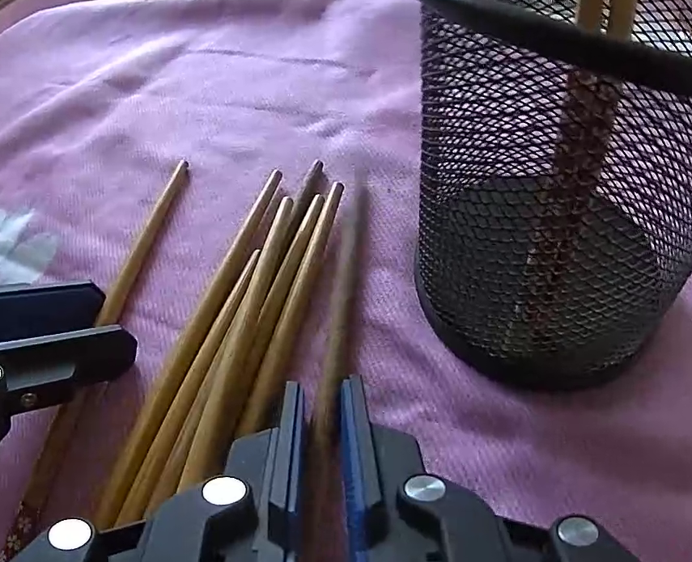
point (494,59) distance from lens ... 73 mm.
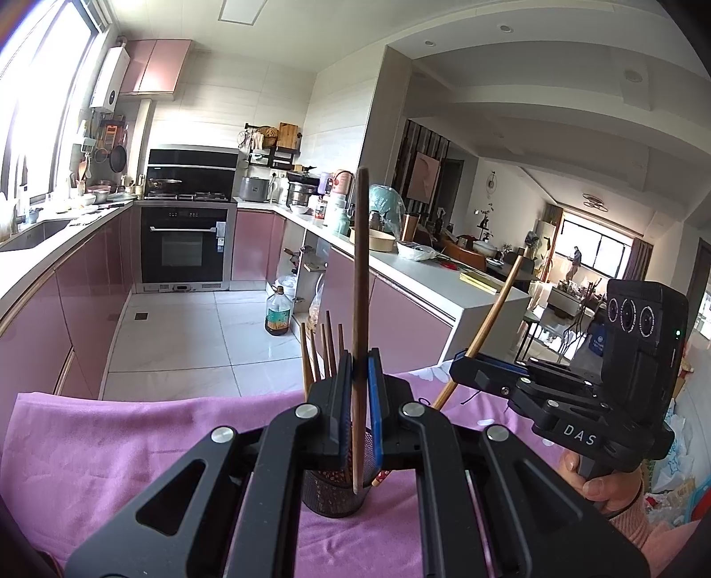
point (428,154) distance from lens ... 3499 mm.
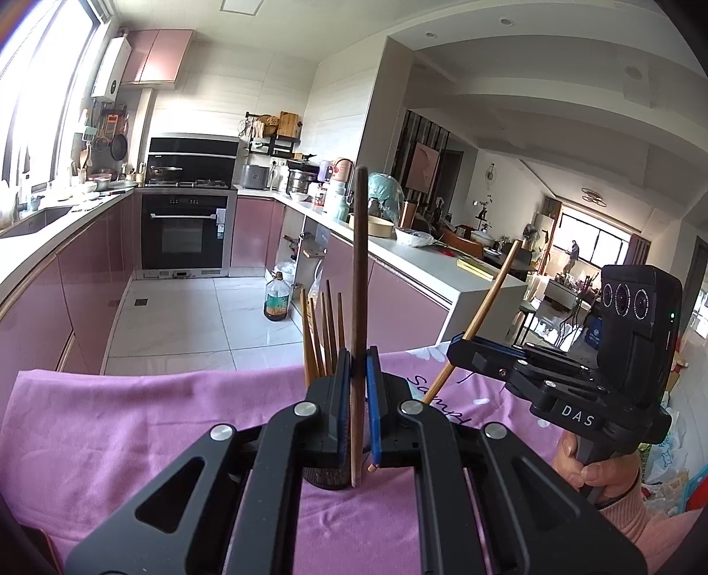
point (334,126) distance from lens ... 1933 mm.
